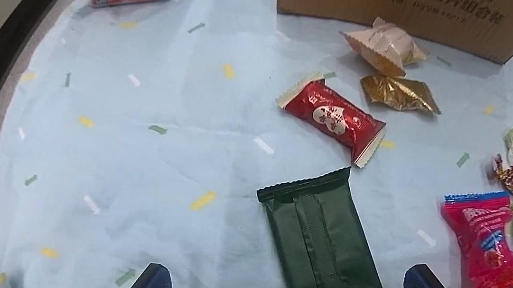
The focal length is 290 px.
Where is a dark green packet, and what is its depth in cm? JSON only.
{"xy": [324, 258], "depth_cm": 14.9}
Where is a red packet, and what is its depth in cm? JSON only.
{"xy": [334, 119], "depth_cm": 16.2}
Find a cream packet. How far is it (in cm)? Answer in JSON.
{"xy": [381, 45], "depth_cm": 16.6}
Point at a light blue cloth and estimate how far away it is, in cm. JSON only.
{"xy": [125, 157], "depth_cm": 16.4}
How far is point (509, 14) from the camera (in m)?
0.156
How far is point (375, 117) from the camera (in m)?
0.184
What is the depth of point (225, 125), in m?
0.175
